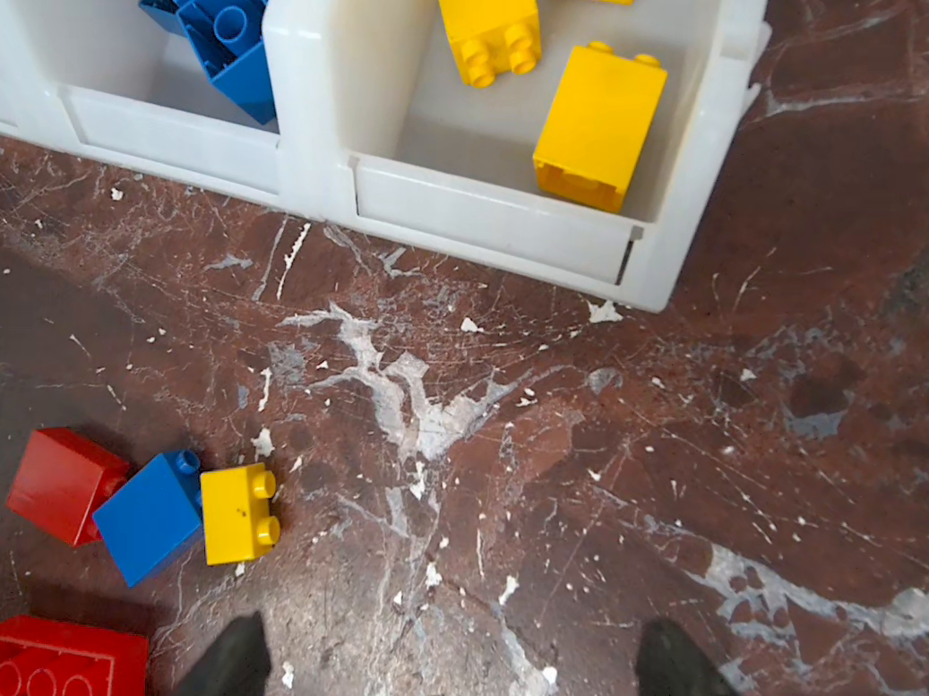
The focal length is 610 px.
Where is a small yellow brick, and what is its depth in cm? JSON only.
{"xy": [240, 512], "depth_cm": 22.7}
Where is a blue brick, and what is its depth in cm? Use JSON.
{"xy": [151, 517], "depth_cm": 23.4}
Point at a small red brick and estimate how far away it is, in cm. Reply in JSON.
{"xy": [67, 484], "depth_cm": 24.4}
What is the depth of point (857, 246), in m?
0.207
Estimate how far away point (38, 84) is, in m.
0.225
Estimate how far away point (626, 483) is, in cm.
21.4
